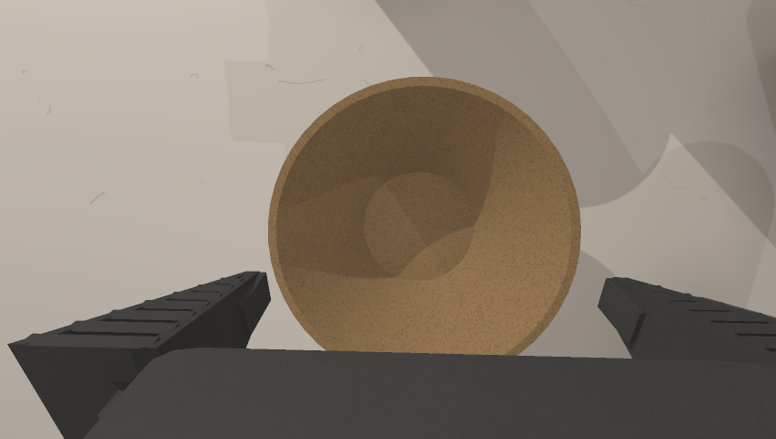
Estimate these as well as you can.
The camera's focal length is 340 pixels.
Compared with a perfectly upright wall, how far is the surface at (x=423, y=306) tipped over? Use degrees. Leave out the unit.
43

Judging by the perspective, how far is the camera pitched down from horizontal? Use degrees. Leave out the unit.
83

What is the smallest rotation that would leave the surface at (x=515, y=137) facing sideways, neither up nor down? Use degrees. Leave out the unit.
39

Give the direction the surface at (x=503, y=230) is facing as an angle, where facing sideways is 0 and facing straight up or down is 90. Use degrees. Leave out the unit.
42

